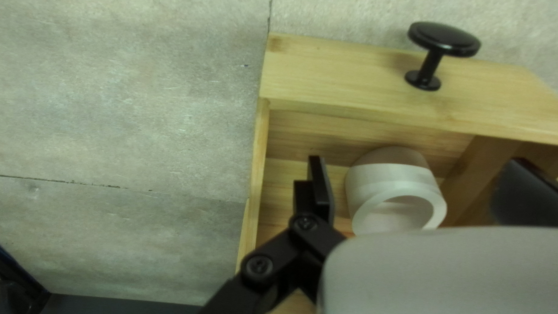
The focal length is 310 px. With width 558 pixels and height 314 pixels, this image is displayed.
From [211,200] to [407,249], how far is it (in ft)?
0.787

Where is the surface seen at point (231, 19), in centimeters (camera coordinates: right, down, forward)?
(-2.7, -7.6, 17.2)

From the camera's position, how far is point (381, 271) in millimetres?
72

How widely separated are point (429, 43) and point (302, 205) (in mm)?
84

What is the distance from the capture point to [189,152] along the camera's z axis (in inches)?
9.86

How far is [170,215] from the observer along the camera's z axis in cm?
31.8

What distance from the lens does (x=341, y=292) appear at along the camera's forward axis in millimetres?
69

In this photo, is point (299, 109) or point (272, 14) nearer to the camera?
point (299, 109)

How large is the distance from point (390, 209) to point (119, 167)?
0.739 feet

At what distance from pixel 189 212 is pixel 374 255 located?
0.266m

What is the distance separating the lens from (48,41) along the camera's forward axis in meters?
0.187

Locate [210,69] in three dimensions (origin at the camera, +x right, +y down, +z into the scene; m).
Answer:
(-0.043, -0.055, 0.195)

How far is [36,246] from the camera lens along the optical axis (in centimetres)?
38.4

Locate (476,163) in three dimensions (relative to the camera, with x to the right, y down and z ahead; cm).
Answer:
(13.2, 0.4, 20.9)

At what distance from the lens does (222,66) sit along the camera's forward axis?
0.633ft

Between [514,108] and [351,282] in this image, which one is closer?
[351,282]

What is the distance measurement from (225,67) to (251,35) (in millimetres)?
27

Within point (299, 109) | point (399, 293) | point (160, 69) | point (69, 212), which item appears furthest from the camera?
point (69, 212)

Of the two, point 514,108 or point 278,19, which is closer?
point 514,108

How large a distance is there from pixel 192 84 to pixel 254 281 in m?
0.148

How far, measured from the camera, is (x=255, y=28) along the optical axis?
0.174 m

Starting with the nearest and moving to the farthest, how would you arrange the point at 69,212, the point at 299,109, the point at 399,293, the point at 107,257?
the point at 399,293 → the point at 299,109 → the point at 69,212 → the point at 107,257

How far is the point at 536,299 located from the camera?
64mm
